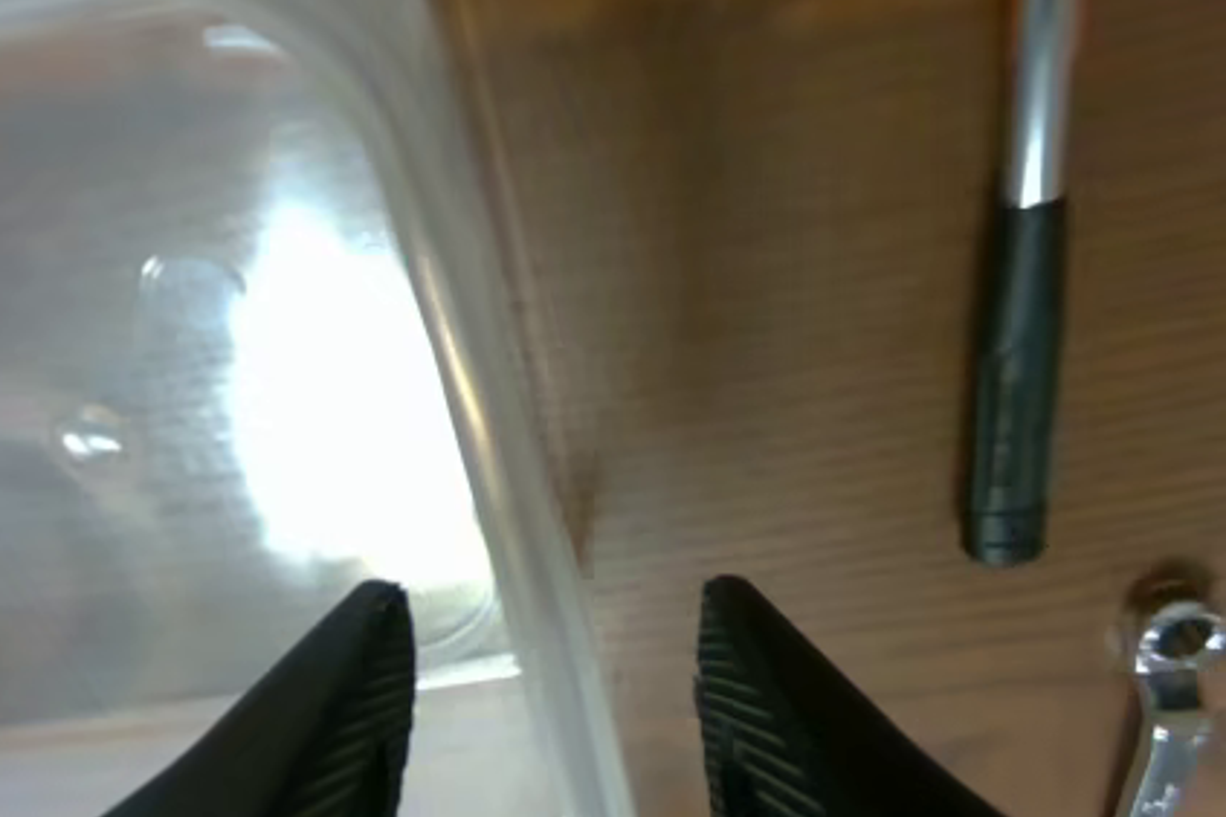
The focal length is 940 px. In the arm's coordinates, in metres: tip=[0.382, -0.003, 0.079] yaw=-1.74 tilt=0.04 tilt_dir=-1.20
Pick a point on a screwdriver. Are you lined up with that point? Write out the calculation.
Screwdriver: pixel (1027, 250)
Spot straight below the gripper: (526, 298)
Gap right in the picture: about 0.088 m
Gap up in the picture: about 0.013 m
Picture right, in the arm's axes = (cos(yaw), sin(yaw)) = (cos(-1.74), sin(-1.74)) = (-0.168, -0.986)
Picture up, in the arm's axes = (-sin(yaw), cos(yaw)) = (0.986, -0.168)
Move = gap right * picture right + gap up * picture up = 0.088 * (-0.168, -0.986) + 0.013 * (0.986, -0.168) = (-0.002, -0.089) m
Goal = tip + move = (0.382, -0.003) + (-0.002, -0.089) = (0.380, -0.092) m
Distance to move = sqrt((-0.002)^2 + (-0.089)^2) = 0.089 m
Lined up (within 0.02 m)? 0.089 >= 0.02, so no
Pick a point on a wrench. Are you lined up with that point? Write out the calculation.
Wrench: pixel (1181, 633)
Spot straight below the gripper: (526, 298)
Gap right in the picture: about 0.147 m
Gap up in the picture: about -0.080 m
Picture right, in the arm's axes = (cos(yaw), sin(yaw)) = (cos(-1.74), sin(-1.74)) = (-0.168, -0.986)
Picture up, in the arm's axes = (-sin(yaw), cos(yaw)) = (0.986, -0.168)
Move = gap right * picture right + gap up * picture up = 0.147 * (-0.168, -0.986) + (-0.080) * (0.986, -0.168) = (-0.104, -0.132) m
Goal = tip + move = (0.382, -0.003) + (-0.104, -0.132) = (0.278, -0.135) m
Distance to move = sqrt((-0.104)^2 + (-0.132)^2) = 0.168 m
Lined up (within 0.02 m)? 0.168 >= 0.02, so no
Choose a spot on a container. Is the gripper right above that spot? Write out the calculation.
Container: pixel (73, 395)
Spot straight below the gripper: (526, 298)
Gap right in the picture: about -0.092 m
Gap up in the picture: about -0.022 m
Picture right, in the arm's axes = (cos(yaw), sin(yaw)) = (cos(-1.74), sin(-1.74)) = (-0.168, -0.986)
Picture up, in the arm's axes = (-sin(yaw), cos(yaw)) = (0.986, -0.168)
Move = gap right * picture right + gap up * picture up = -0.092 * (-0.168, -0.986) + (-0.022) * (0.986, -0.168) = (-0.006, 0.094) m
Goal = tip + move = (0.382, -0.003) + (-0.006, 0.094) = (0.376, 0.091) m
Distance to move = sqrt((-0.006)^2 + 0.094^2) = 0.094 m
Lined up (within 0.02 m)? 0.094 >= 0.02, so no
